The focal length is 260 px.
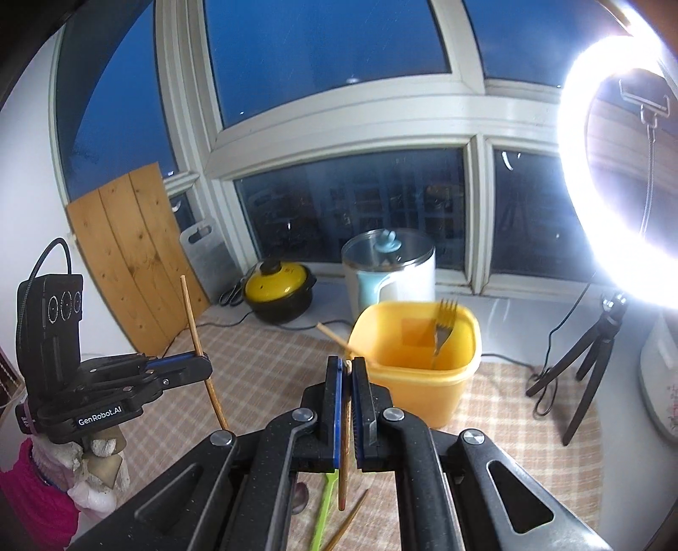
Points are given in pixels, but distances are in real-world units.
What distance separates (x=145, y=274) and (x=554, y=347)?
903 millimetres

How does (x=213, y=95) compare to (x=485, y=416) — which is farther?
(x=213, y=95)

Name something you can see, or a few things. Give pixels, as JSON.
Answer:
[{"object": "yellow bin", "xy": [418, 365]}]

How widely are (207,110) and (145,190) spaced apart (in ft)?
0.911

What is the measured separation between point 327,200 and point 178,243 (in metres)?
0.413

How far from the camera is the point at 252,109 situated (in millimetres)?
503

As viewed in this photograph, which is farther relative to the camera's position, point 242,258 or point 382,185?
point 242,258

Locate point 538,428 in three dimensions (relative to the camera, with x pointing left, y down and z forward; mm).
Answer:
(-277, 188, 250)

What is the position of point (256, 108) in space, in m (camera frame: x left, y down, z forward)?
(0.211, -0.460, 0.498)

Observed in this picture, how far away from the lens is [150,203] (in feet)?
1.608

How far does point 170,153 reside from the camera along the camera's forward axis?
0.565 m

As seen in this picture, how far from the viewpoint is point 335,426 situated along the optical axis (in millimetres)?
74

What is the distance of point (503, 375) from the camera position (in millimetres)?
345

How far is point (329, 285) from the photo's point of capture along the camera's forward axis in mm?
671

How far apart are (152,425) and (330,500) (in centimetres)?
37.4

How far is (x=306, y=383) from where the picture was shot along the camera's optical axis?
1.382 ft

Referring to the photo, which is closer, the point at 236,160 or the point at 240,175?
the point at 236,160

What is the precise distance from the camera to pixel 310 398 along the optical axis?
94mm
